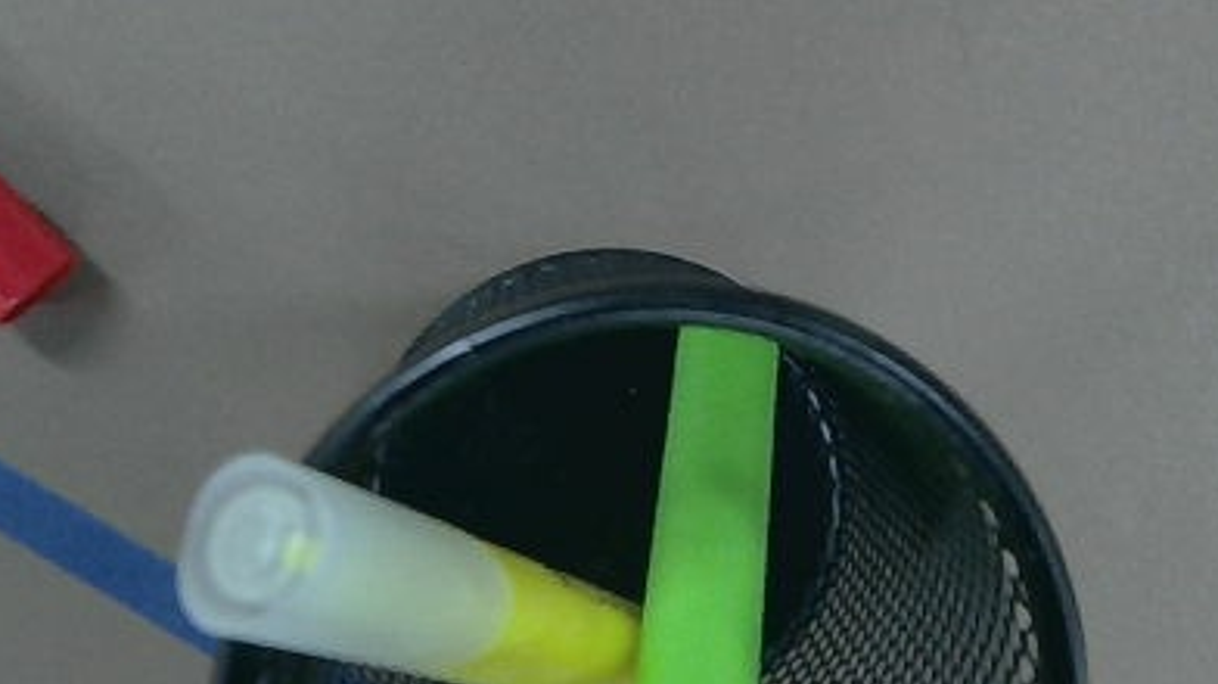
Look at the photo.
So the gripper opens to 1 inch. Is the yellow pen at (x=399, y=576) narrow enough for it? Yes.
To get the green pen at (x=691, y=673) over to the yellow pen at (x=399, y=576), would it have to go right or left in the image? left
